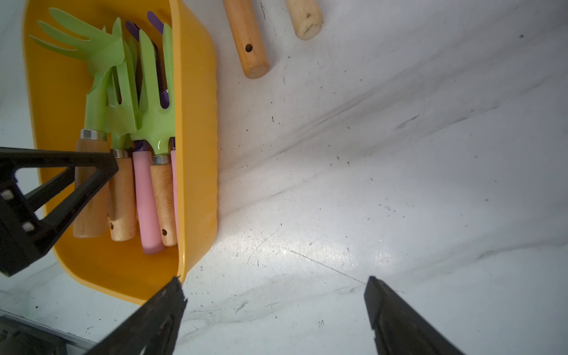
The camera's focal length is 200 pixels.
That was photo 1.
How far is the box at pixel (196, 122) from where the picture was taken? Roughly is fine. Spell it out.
fifteen centimetres
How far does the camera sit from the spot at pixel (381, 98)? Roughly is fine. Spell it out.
fifteen centimetres
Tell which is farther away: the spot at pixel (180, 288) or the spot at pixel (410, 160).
the spot at pixel (410, 160)
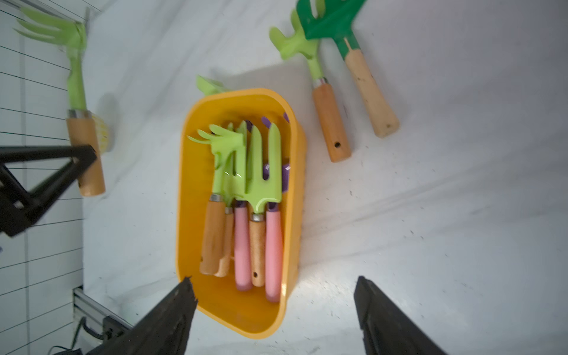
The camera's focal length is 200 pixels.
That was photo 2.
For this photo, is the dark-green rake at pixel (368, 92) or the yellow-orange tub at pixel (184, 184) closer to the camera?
the dark-green rake
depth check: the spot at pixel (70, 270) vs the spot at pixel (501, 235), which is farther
the spot at pixel (70, 270)
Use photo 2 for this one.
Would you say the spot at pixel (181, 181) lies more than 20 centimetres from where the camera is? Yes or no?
yes
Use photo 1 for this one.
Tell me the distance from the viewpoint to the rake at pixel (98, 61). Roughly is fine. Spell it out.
eighteen centimetres
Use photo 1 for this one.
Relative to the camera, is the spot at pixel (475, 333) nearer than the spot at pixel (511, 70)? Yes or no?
no
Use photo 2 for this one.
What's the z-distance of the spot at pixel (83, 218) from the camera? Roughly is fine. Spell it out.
fifty-seven centimetres
